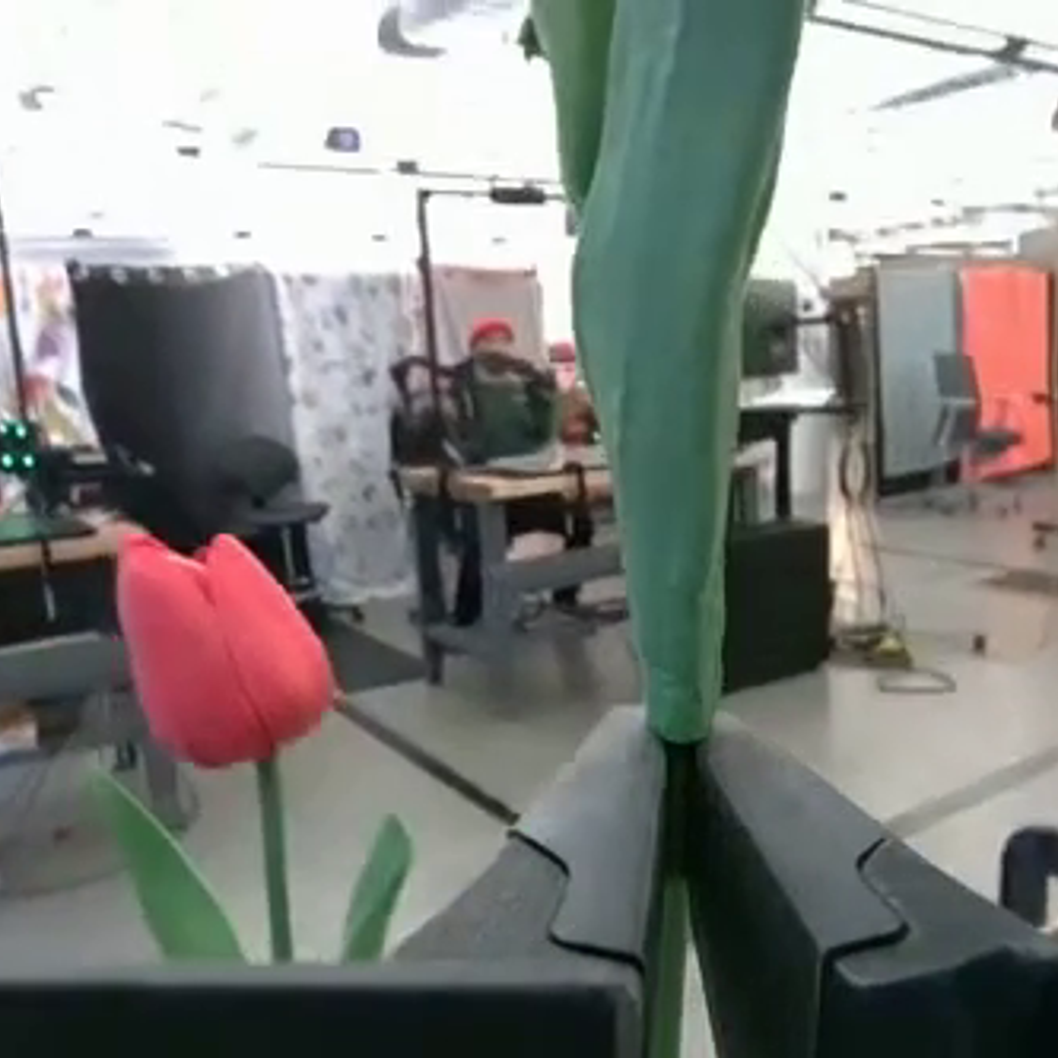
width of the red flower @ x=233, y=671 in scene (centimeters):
3.2
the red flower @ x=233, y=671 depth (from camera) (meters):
0.187
